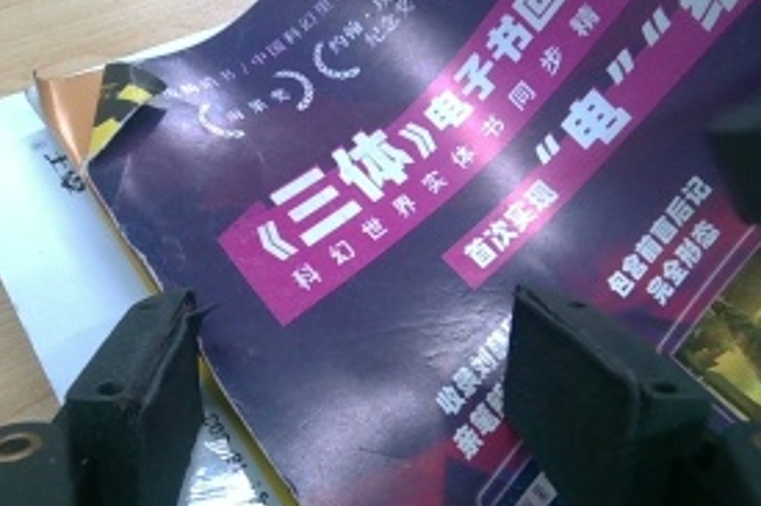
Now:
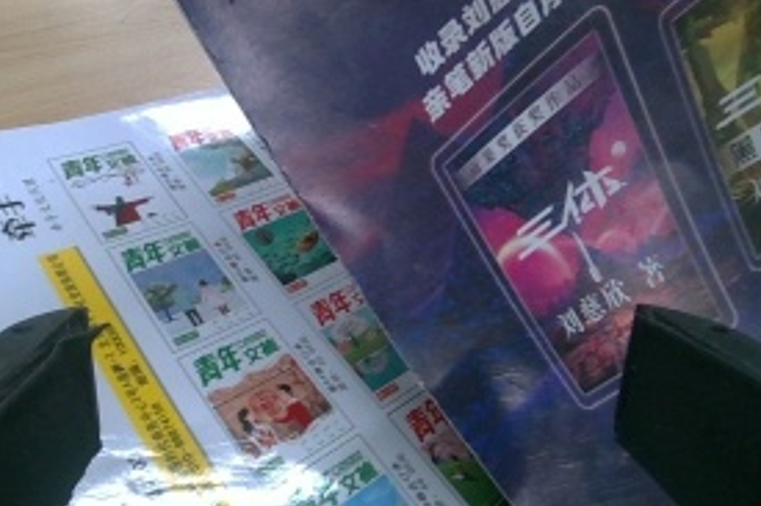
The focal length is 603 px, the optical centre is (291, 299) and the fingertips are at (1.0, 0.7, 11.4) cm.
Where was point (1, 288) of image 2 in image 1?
[62, 249]
